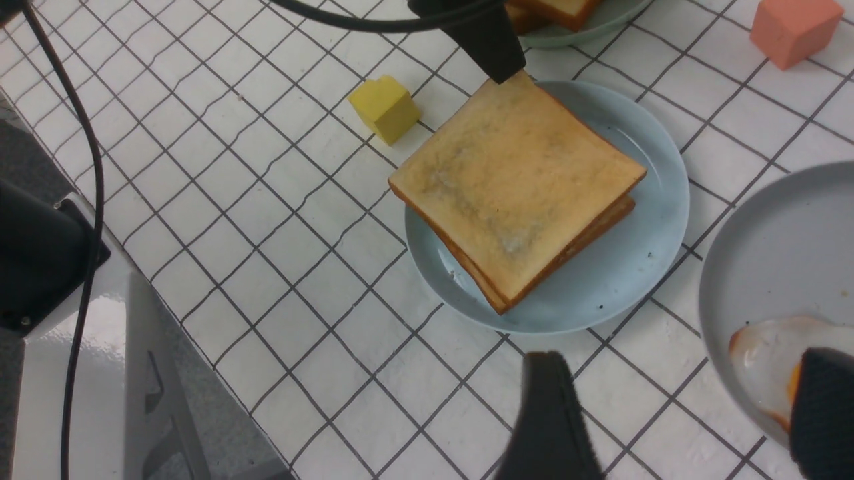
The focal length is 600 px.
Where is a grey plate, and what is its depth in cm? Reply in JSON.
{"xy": [778, 269], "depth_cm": 36.9}
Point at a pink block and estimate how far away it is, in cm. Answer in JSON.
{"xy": [796, 24], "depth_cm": 39.4}
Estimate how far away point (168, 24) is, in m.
0.627
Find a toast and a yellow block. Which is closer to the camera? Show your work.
Toast: at (514, 179), depth ≈ 38.7 cm
Yellow block: at (381, 101), depth ≈ 46.0 cm
Compare the depths: 38.7 < 46.0
Closer to the camera: toast
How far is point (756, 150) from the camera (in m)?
0.405
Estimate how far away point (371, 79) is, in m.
0.520
